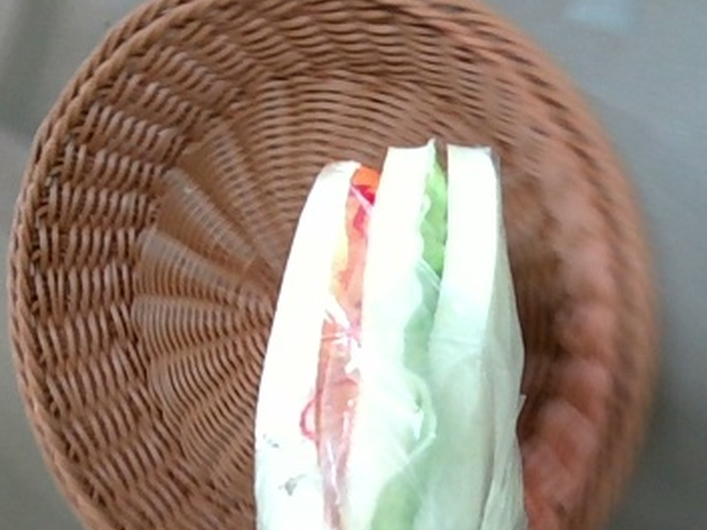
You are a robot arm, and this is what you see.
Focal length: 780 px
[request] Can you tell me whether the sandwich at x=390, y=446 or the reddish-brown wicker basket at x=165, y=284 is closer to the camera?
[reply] That would be the sandwich.
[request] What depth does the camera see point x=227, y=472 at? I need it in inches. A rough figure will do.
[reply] I'd estimate 15 in.
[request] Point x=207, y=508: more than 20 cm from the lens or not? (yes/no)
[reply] Yes
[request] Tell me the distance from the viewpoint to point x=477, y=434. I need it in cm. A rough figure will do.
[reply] Depth: 13 cm.
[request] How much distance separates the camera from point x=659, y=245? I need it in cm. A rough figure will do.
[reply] Maybe 31 cm.
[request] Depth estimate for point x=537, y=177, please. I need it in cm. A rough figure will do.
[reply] Around 31 cm.
